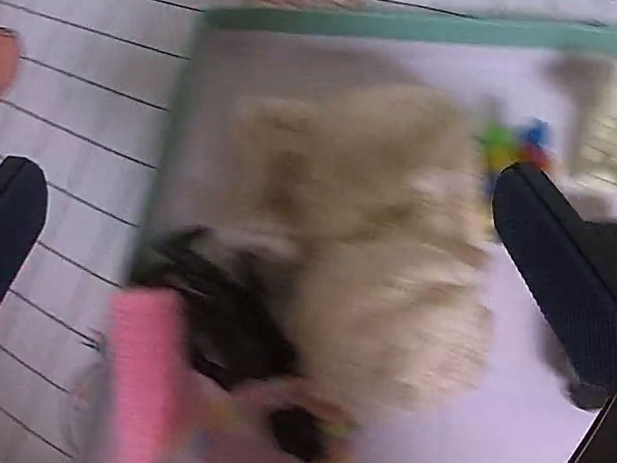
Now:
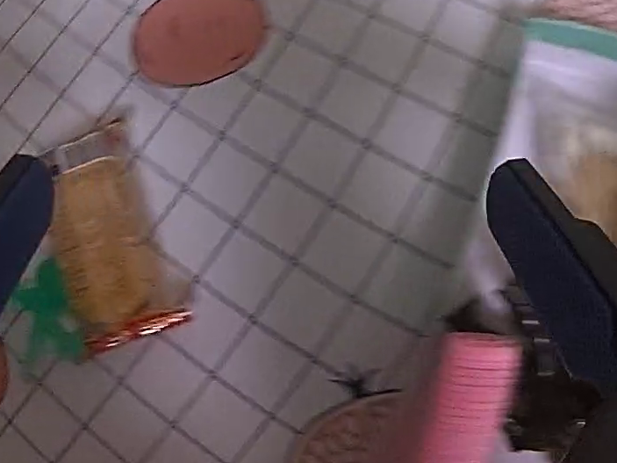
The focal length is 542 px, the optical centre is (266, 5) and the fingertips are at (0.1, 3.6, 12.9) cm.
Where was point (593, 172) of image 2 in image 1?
[263, 139]
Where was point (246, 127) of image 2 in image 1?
[6, 142]
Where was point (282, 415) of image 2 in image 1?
[51, 377]
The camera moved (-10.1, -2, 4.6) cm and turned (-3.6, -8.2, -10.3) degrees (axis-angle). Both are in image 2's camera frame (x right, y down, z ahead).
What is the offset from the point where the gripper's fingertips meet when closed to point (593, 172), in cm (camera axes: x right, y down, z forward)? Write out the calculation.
Match in image 1: (263, 139)
Lens distortion: too large to triangulate
Estimated depth ≈ 16.8 cm
Right of the camera ≈ 12.2 cm
Down from the camera ≈ 6.2 cm
Offset = (right, down, depth) - fingertips = (12.2, 6.2, 16.8) - (0.1, 3.6, 12.9) = (12.1, 2.6, 3.9) cm
Between the fingers? no
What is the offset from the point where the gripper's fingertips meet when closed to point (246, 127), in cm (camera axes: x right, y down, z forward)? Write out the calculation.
Match in image 1: (6, 142)
Lens distortion: too large to triangulate
Estimated depth ≈ 23.7 cm
Right of the camera = (x - centre x) × depth / focal length = (246 - 266) × 23.7 / 542 = -0.9 cm
Down from the camera = (y - centre y) × depth / focal length = (127 - 5) × 23.7 / 542 = 5.3 cm
Offset = (right, down, depth) - fingertips = (-0.9, 5.3, 23.7) - (0.1, 3.6, 12.9) = (-1.0, 1.7, 10.8) cm
Between the fingers? no
